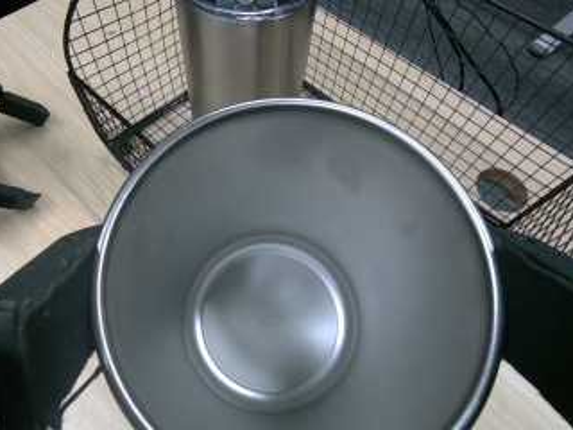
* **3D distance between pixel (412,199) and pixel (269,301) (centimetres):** 4.9
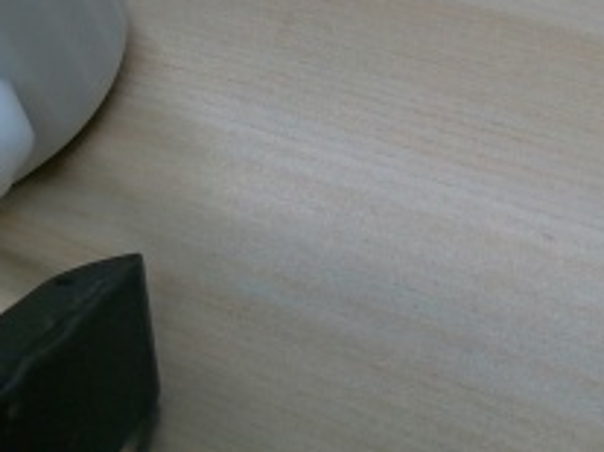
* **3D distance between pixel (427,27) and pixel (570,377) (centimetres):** 8.1
